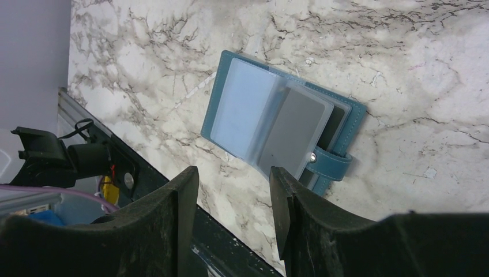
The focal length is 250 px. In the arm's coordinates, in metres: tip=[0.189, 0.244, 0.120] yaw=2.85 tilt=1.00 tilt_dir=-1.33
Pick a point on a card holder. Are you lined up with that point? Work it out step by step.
Card holder: pixel (279, 121)
Spot straight below the gripper: (297, 156)
Gap right in the picture ≈ -0.023 m
Gap up in the picture ≈ 0.029 m
Picture right, in the arm's axes = (cos(yaw), sin(yaw)) = (cos(2.85), sin(2.85)) = (-0.958, 0.287)
Picture up, in the arm's axes = (-sin(yaw), cos(yaw)) = (-0.287, -0.958)
Move = gap right × picture right + gap up × picture up = -0.023 × (-0.958, 0.287) + 0.029 × (-0.287, -0.958) = (0.014, -0.034) m
Goal = tip + move = (0.189, 0.244) + (0.014, -0.034) = (0.203, 0.210) m
Length of the move = √(0.014² + (-0.034)²) = 0.037 m
Lined up (within 0.02 m)? 0.037 ≥ 0.02, so no
